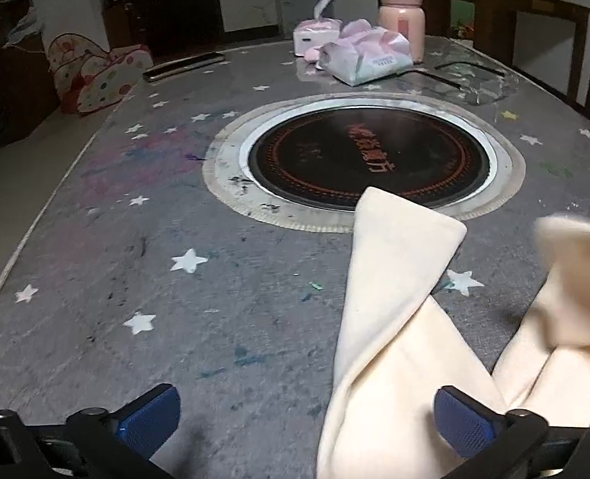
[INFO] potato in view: False.
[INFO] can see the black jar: False.
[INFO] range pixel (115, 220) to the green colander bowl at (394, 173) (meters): Green colander bowl not found.
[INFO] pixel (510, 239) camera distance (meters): 0.264
